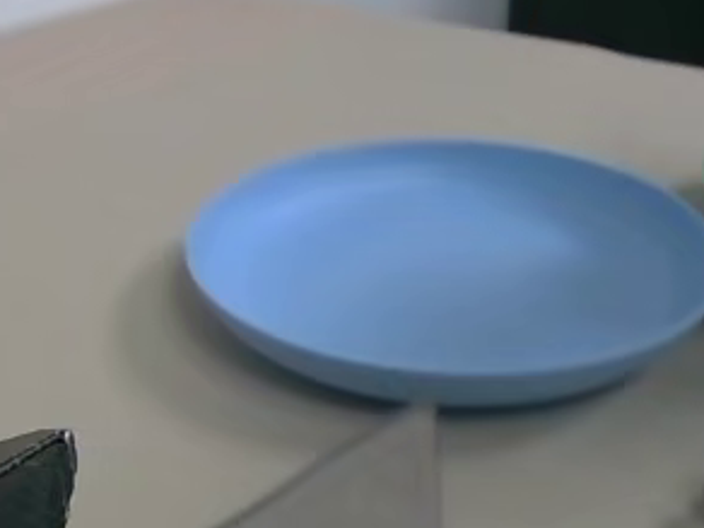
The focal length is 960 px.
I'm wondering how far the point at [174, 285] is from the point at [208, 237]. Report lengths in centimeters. I'd say 2.3 centimetres.
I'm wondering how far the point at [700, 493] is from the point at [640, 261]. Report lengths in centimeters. I'd say 11.9 centimetres.
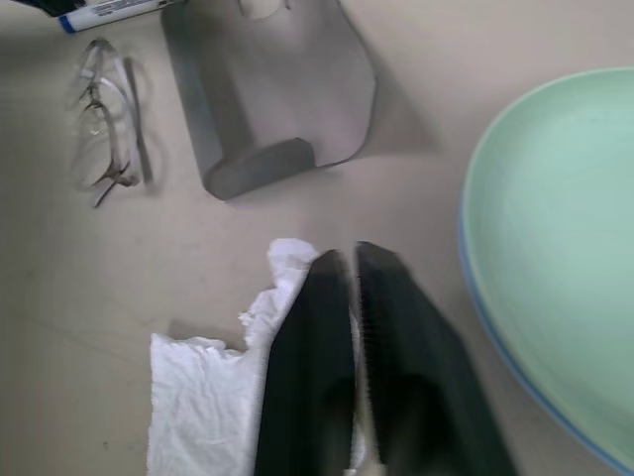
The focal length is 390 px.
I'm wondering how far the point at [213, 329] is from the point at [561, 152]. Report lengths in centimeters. I'd say 19.7 centimetres.
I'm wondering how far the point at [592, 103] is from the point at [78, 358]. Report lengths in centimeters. I'd say 29.0 centimetres.
